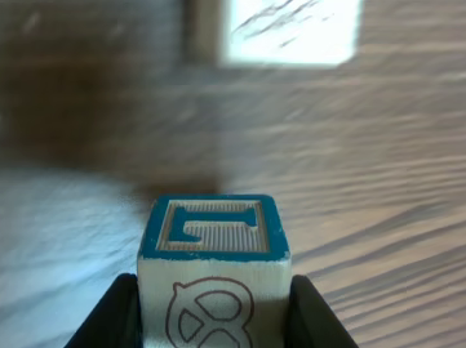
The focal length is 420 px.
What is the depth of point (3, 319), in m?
0.126
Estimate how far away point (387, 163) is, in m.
0.142
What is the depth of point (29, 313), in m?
0.128
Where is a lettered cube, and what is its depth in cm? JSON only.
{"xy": [216, 257], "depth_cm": 8.0}
